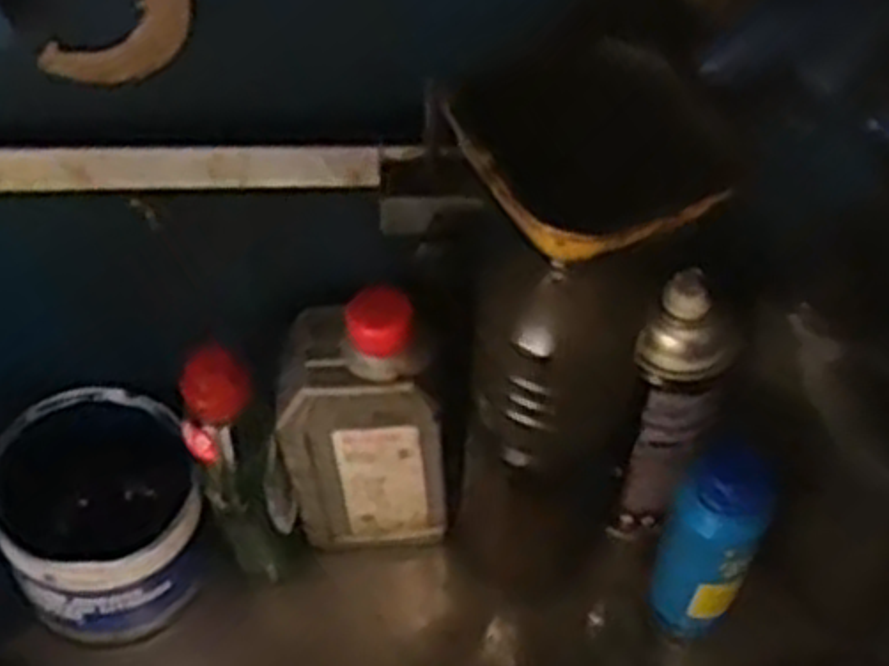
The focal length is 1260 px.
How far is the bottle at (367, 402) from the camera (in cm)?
65.3
